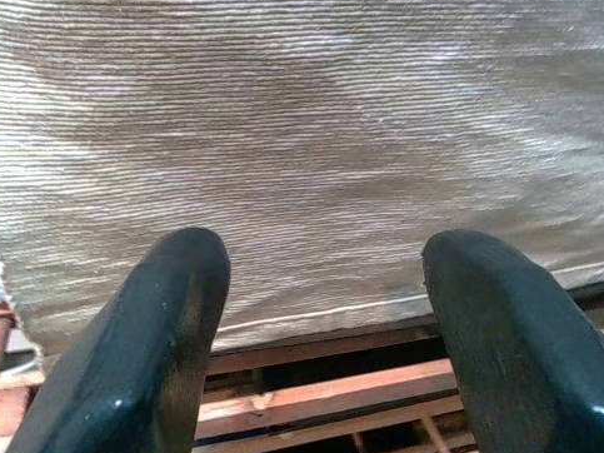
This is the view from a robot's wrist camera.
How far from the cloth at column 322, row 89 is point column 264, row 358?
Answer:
about 0.124 metres
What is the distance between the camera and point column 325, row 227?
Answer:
about 0.197 metres
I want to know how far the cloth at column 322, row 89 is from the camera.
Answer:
about 0.157 metres
